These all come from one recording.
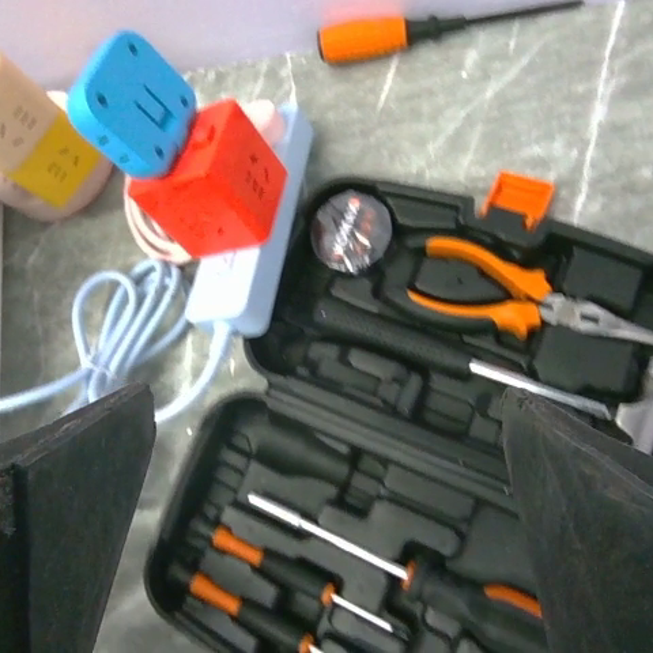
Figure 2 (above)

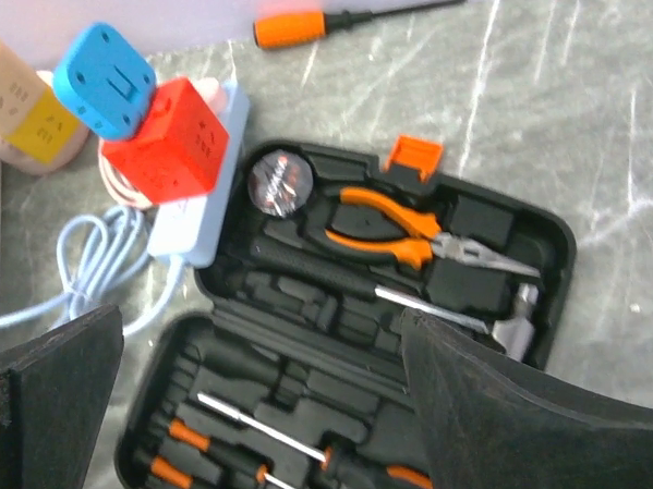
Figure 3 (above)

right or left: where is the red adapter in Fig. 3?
left
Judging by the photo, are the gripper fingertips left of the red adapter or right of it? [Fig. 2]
right
